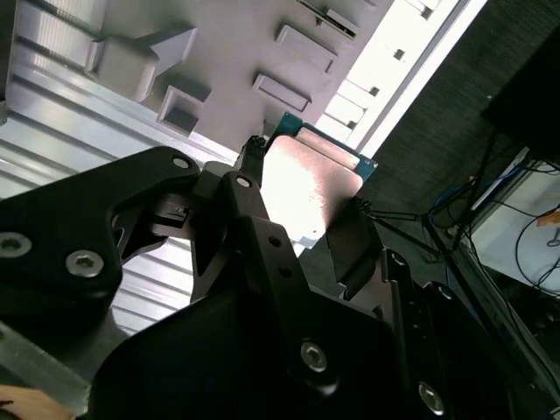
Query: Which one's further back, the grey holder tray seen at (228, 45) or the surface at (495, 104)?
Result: the surface at (495, 104)
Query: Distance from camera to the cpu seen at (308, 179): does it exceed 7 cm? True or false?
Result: true
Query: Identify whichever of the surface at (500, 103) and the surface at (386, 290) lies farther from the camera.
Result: the surface at (500, 103)
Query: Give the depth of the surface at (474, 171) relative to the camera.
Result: ~131.1 cm
